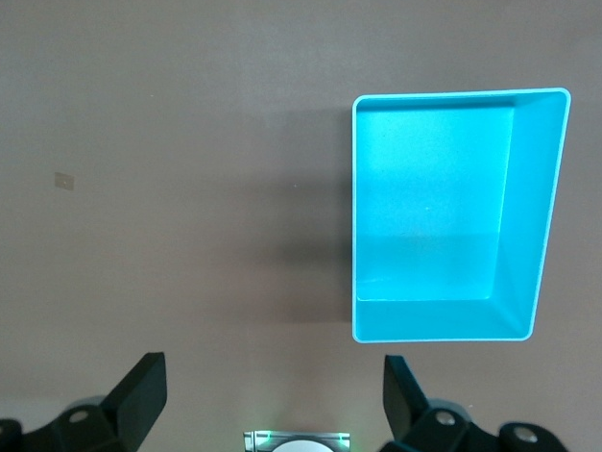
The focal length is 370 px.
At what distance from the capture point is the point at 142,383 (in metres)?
0.128

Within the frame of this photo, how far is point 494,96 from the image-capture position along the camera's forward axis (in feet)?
1.455

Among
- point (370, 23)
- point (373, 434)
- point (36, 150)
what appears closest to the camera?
point (370, 23)

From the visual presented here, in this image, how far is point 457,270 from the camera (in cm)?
57.5

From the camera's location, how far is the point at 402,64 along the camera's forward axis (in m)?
0.499

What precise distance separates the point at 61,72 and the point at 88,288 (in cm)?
33.5

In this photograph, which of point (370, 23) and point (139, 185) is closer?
point (370, 23)

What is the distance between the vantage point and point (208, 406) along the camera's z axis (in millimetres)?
672

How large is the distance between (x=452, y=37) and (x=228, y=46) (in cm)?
29.8

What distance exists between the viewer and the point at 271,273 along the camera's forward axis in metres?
0.593

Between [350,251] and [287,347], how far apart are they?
0.202 m

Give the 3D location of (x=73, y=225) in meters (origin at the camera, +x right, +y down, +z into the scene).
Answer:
(-0.361, -0.001, 0.586)

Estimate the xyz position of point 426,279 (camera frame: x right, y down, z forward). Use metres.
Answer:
(0.198, 0.084, 0.581)

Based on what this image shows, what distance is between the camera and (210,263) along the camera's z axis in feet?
1.946

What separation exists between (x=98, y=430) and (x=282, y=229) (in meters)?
0.474

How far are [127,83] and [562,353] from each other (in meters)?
0.800

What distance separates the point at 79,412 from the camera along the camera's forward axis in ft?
0.361

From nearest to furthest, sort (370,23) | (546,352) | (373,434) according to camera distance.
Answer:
(370,23) → (546,352) → (373,434)

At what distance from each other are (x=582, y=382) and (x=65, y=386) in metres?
0.912

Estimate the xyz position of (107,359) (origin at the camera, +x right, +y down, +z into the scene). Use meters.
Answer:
(-0.344, 0.236, 0.654)

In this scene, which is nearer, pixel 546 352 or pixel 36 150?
pixel 36 150

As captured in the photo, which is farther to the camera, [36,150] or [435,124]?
[36,150]

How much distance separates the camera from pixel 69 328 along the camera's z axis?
0.639 meters
